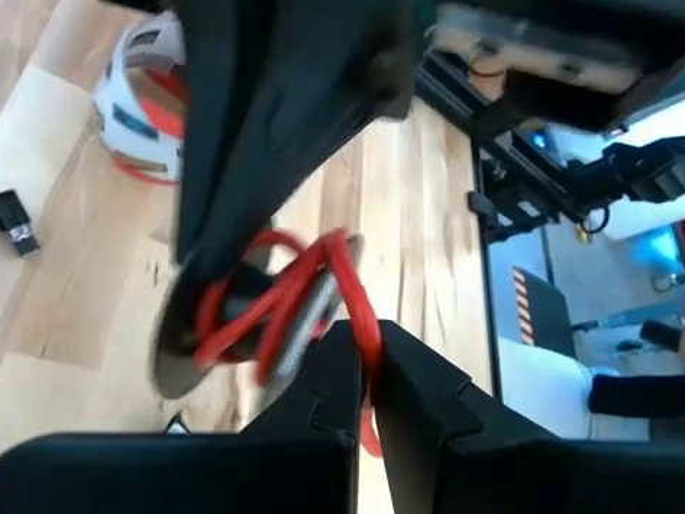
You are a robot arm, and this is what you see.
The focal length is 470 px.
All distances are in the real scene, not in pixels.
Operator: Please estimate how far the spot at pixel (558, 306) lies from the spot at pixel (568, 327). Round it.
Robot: I'd say 12 cm.
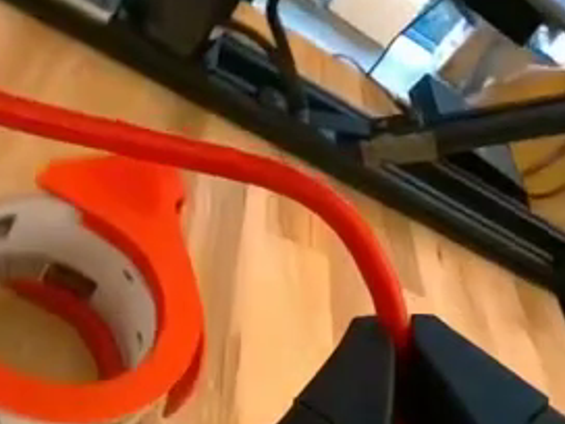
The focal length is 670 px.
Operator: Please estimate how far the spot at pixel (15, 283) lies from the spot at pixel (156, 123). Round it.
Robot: I'd say 15 cm.
